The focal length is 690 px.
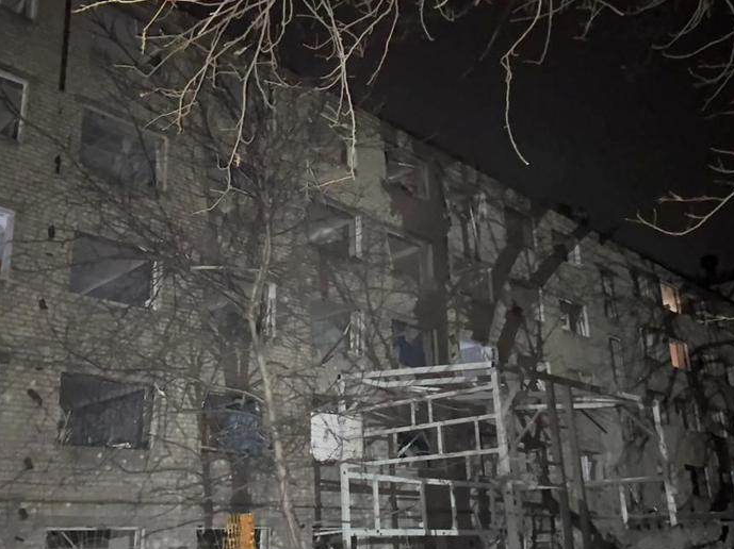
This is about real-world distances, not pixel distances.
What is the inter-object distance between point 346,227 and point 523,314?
23.0ft

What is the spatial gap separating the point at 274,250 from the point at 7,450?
22.4 feet

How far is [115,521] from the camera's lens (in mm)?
11182

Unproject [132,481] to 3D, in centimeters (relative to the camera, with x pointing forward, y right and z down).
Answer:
(1163, -410, 363)

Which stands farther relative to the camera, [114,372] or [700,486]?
[700,486]

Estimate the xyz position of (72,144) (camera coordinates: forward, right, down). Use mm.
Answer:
(12829, -5588, -2476)

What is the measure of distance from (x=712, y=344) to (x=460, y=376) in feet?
76.2

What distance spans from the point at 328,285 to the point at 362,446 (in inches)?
153

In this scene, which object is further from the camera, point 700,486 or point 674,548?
point 700,486

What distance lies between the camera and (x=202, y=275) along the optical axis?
13.7 m

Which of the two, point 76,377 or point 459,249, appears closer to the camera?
point 76,377

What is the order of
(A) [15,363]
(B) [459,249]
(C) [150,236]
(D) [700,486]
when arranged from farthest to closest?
(D) [700,486], (B) [459,249], (C) [150,236], (A) [15,363]

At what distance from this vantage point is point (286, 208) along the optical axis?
15.6 metres

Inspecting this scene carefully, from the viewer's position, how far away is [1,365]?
10.7 m

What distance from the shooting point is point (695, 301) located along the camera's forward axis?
3286 centimetres

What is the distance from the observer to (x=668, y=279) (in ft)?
102

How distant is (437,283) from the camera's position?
19294 mm

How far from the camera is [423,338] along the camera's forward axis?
729 inches

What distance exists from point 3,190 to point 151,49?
515cm

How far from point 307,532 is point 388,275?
271 inches

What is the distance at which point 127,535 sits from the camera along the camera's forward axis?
1146 cm

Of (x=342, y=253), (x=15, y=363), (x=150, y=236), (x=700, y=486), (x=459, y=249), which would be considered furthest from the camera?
(x=700, y=486)

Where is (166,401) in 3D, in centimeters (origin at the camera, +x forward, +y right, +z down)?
(1258, -376, 239)
